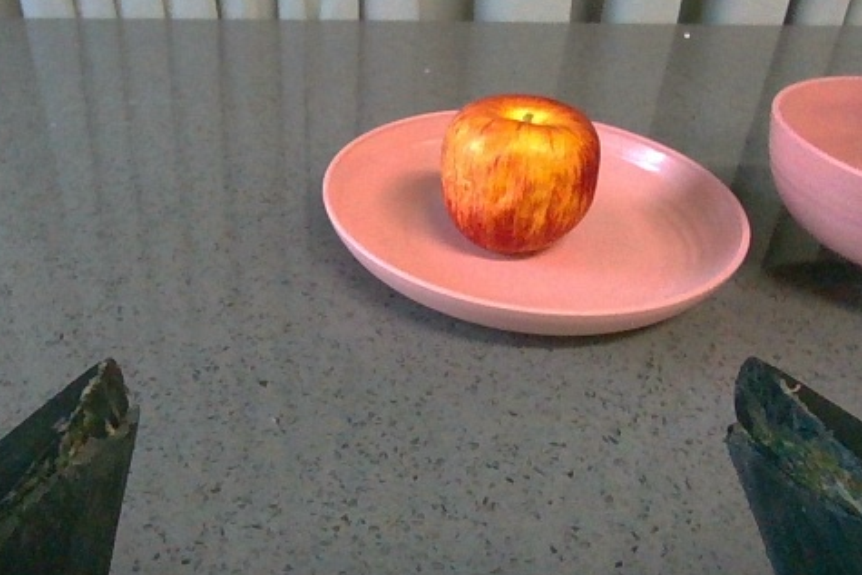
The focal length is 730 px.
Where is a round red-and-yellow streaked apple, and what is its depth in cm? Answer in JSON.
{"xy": [521, 153], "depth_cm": 29.3}
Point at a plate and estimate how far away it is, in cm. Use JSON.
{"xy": [663, 234], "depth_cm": 34.3}
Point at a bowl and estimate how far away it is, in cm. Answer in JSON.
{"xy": [852, 138], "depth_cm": 37.1}
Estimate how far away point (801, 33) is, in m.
0.693
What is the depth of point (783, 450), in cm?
8.7
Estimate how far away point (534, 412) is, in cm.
24.9
